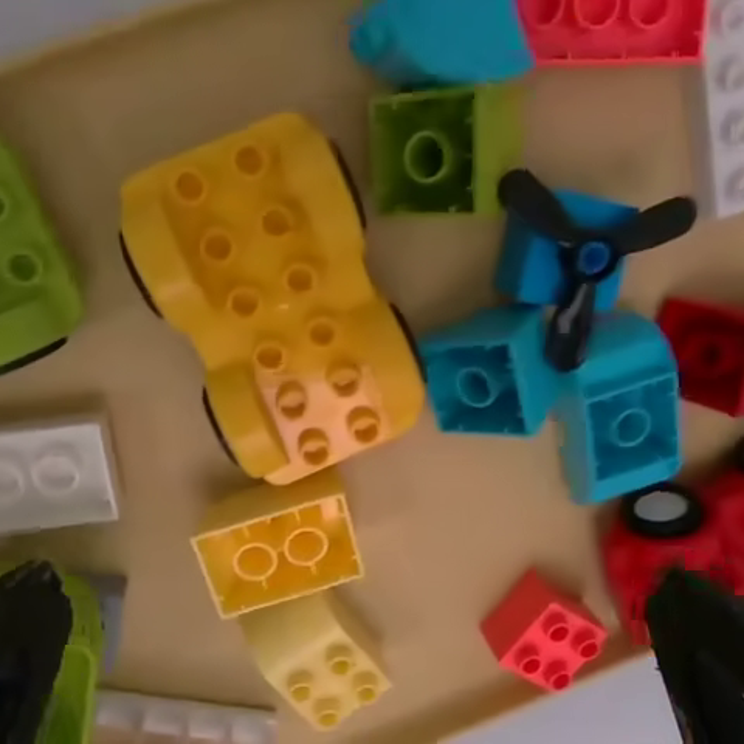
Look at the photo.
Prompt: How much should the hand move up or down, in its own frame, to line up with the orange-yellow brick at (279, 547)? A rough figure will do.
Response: down: 6 centimetres

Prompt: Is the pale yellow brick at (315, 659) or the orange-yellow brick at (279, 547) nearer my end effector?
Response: the orange-yellow brick

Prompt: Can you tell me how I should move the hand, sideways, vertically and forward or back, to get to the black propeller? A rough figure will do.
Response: right: 6 centimetres, up: 3 centimetres, forward: 10 centimetres

